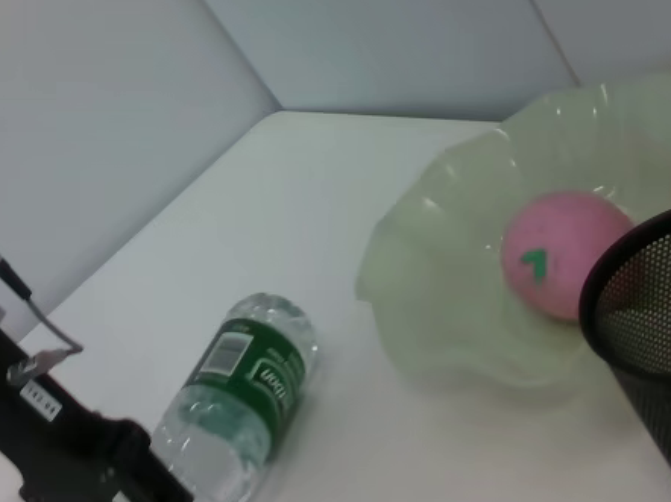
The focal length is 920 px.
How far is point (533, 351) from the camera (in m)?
0.472
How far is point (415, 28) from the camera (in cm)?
69.9
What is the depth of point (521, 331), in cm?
48.7
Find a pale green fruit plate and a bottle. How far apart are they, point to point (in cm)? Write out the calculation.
Pale green fruit plate: pixel (647, 143), depth ≈ 50.7 cm
Bottle: pixel (217, 434), depth ≈ 47.4 cm
Offset across the image ≈ 27.8 cm
Depth offset = 50.7 − 47.4 = 3.3 cm
Total distance = √(offset across the image² + depth offset²) = √(27.8² + 3.3²) = 28.0 cm
